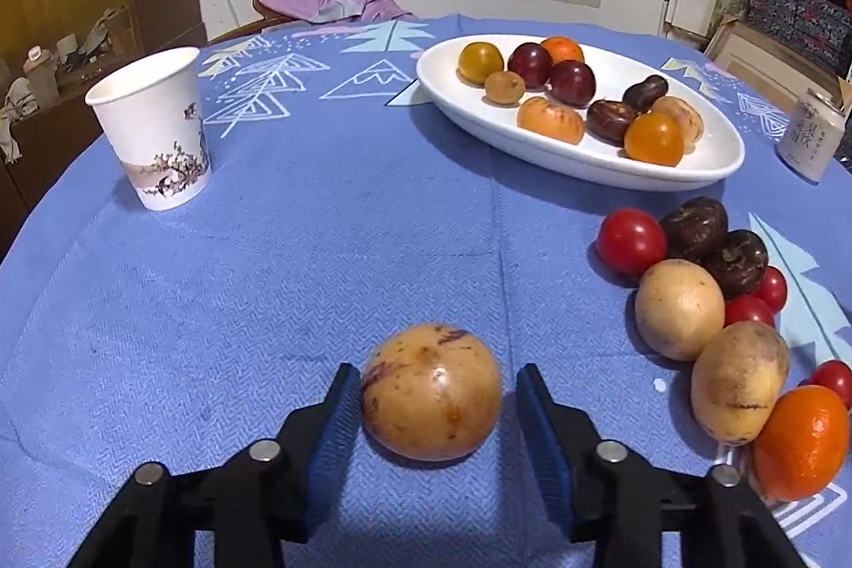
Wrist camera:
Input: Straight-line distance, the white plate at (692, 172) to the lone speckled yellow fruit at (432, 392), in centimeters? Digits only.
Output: 18.2
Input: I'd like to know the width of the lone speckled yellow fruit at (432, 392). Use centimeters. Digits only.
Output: 3.9
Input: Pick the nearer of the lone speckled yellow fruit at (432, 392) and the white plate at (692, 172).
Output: lone speckled yellow fruit
